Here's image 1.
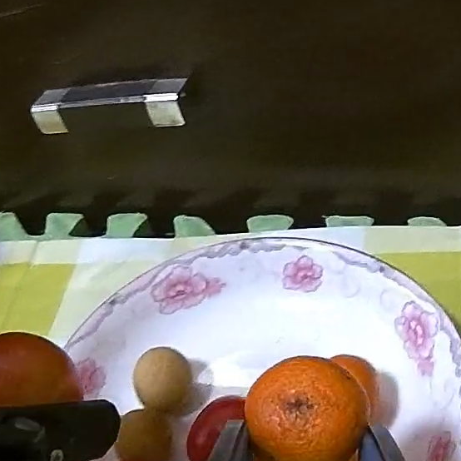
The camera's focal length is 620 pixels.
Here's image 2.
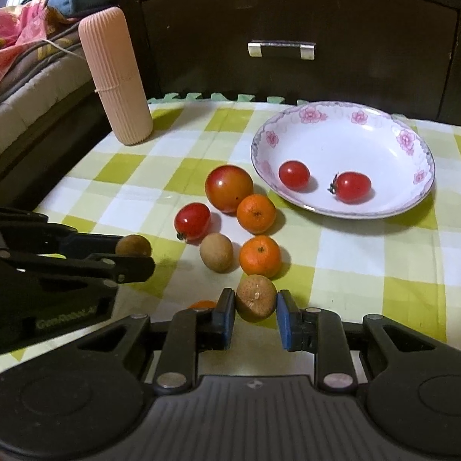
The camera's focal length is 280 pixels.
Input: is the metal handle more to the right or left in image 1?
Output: left
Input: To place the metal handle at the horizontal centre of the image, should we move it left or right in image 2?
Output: left
